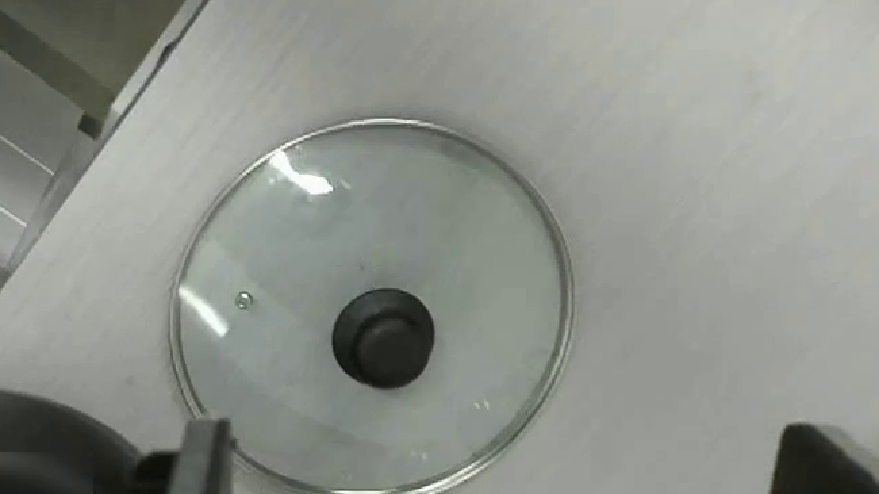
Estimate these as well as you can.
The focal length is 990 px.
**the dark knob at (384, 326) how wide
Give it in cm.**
5.7cm

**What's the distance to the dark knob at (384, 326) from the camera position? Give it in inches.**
21.7in

